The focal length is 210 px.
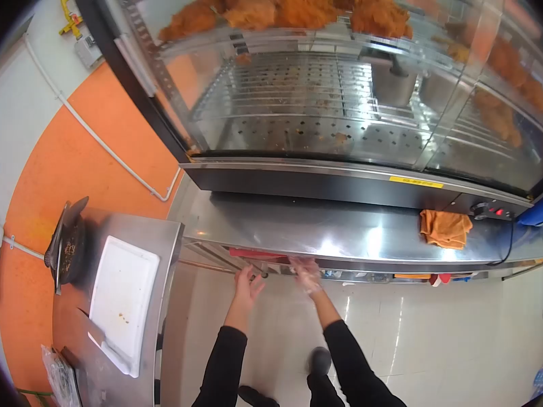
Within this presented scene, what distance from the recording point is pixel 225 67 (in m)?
0.427

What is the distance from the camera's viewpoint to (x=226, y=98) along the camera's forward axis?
0.462 meters

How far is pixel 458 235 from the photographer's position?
0.333 m

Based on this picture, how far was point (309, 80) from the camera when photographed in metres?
0.460

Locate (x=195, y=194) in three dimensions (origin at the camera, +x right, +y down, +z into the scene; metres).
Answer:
(-0.617, -0.072, 1.628)

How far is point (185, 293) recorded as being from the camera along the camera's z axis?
115.5 cm

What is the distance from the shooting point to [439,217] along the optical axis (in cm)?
35.7

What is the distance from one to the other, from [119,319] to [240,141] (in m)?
0.520

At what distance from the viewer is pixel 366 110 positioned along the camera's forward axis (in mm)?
386

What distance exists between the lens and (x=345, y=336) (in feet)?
1.175

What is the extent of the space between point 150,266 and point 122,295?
0.127 metres

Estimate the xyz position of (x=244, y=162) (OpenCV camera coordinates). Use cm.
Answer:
(-4.8, -7.3, 36.6)

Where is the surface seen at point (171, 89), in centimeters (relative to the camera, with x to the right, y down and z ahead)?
(-17.0, -19.1, 28.5)

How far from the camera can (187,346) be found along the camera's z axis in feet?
3.500
